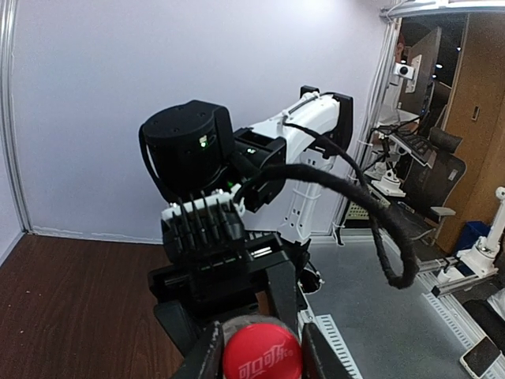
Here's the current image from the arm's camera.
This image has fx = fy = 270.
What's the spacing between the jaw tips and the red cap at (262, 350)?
0.013 m.

